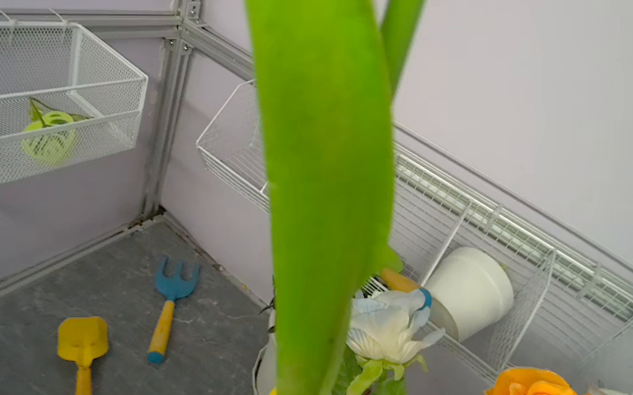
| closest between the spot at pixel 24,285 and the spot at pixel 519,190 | spot at pixel 519,190 |
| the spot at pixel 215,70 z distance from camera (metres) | 0.74 |
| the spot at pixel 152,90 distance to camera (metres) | 0.76 |
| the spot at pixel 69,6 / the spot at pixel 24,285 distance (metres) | 0.42 |
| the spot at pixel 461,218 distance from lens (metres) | 0.58 |
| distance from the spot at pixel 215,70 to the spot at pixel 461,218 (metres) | 0.46 |
